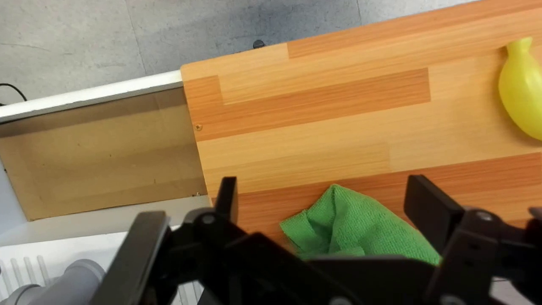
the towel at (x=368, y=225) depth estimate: 0.267 m.
